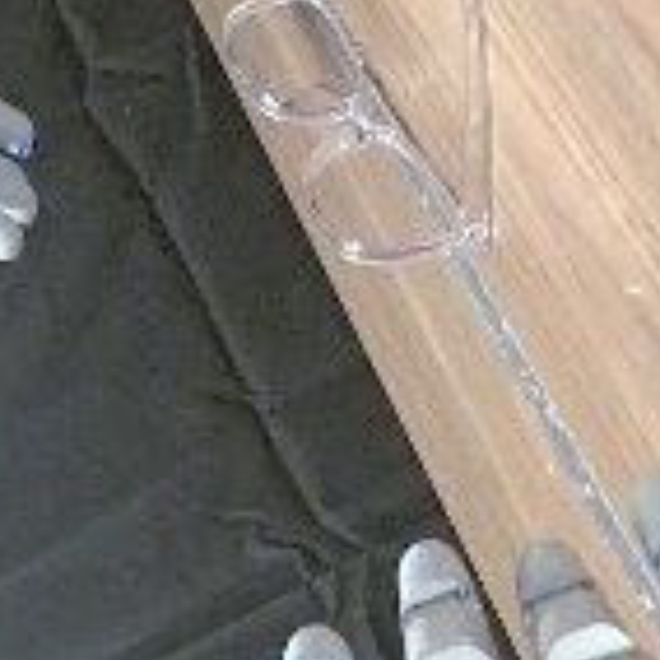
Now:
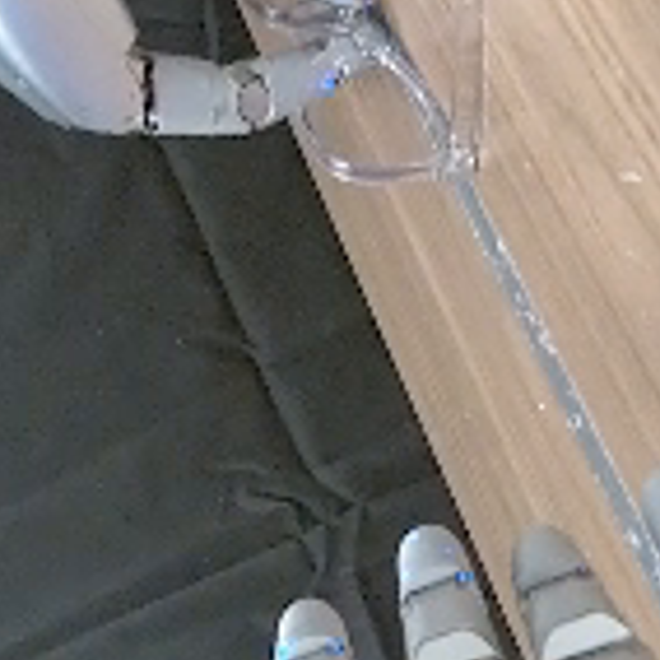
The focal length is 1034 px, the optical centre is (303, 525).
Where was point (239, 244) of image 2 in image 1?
[235, 297]
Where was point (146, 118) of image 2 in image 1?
moved
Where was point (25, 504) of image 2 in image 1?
[39, 565]
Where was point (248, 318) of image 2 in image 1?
[247, 369]
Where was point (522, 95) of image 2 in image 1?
[524, 198]
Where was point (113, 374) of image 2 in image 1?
[118, 431]
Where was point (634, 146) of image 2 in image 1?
[638, 264]
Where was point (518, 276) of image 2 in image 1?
[522, 353]
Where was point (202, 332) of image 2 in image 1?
[203, 385]
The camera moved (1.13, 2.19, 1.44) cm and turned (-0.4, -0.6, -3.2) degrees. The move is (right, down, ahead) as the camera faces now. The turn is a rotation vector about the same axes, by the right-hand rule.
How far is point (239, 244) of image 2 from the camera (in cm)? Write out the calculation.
Same point in image 1: (235, 297)
Lens distortion: small, but non-square pixels can throw off triangulation
Estimated depth ≈ 67.4 cm
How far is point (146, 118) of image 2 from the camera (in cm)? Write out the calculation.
Same point in image 1: it moved, so can't triangulate
Estimated depth ≈ 33.5 cm
